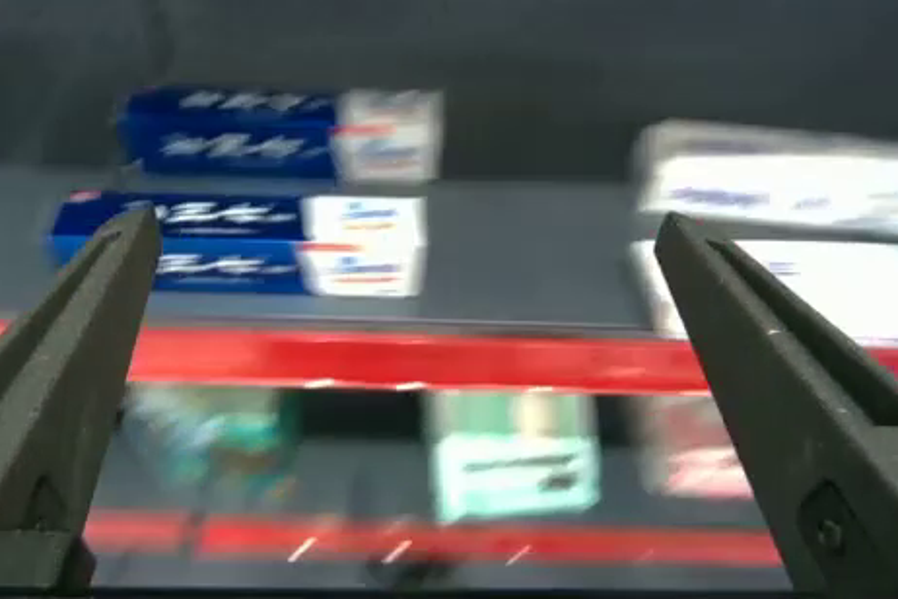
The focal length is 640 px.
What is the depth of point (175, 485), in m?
0.740
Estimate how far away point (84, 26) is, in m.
0.576
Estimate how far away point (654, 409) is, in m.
0.784
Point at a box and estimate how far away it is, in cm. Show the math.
Position in the image: (319, 246)
Opposite edges: (235, 290), (238, 195)
Size in pixels = √((238 - 235)² + (290 - 195)²) = 95 px
Actual size ≈ 6.2 cm
Distance from the camera = focal length · actual size / size in pixels = 640 · 6.2 / 95 = 41.8 cm
